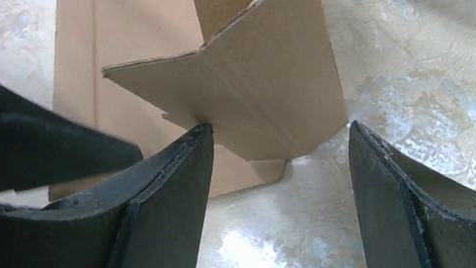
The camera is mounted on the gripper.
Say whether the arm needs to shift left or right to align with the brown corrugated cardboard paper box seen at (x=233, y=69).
left
